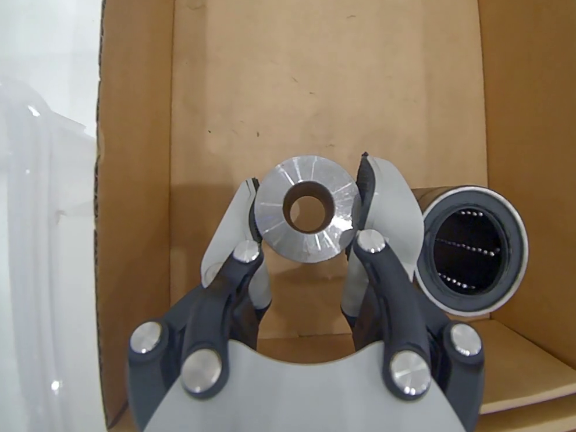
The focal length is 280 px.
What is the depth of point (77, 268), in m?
0.156
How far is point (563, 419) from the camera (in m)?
0.113
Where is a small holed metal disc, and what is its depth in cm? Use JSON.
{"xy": [316, 177], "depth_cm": 10.8}
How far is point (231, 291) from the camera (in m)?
0.078
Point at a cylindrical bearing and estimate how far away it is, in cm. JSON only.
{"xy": [471, 264], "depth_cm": 11.6}
